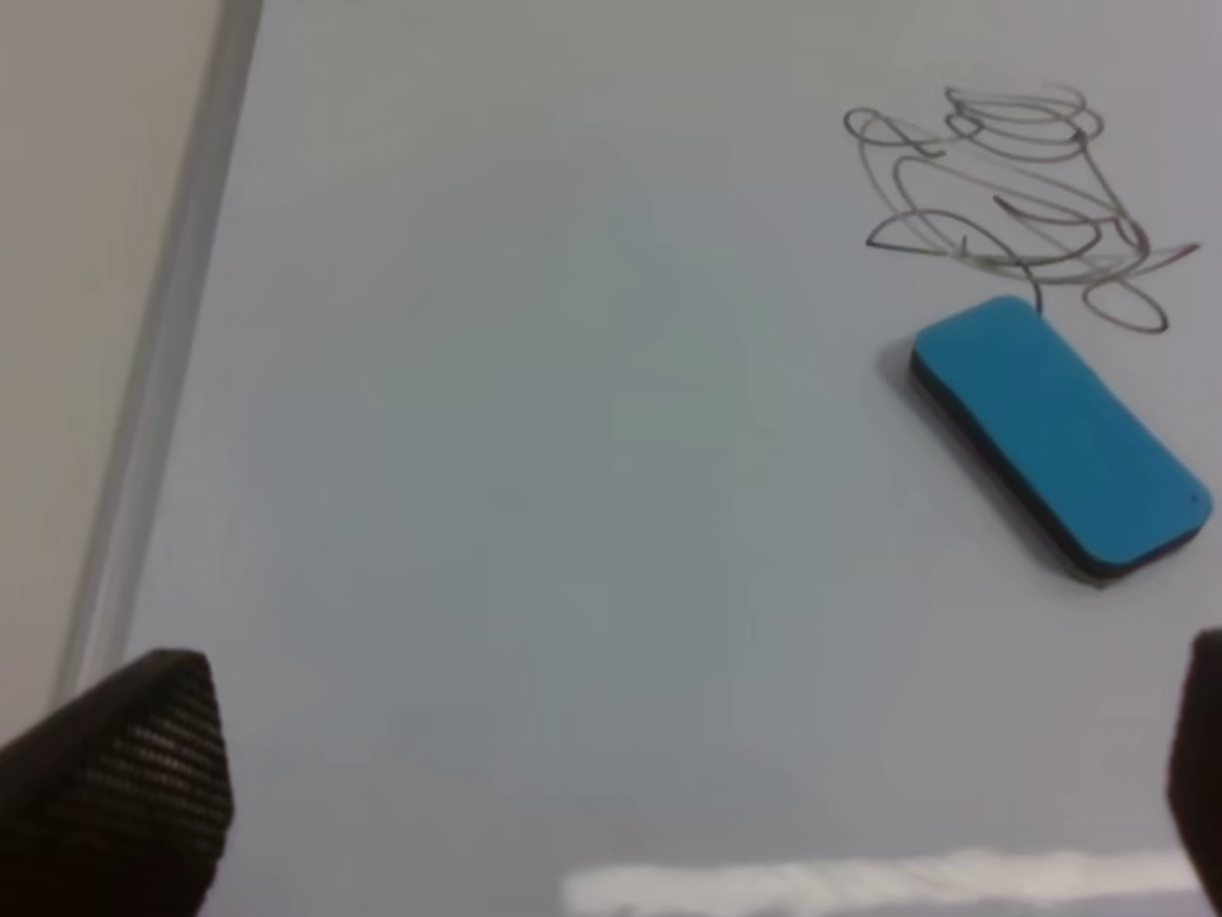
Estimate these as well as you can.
How big is the eraser located at (1060, 434) along its longest side? (in cm) -> 10.6cm
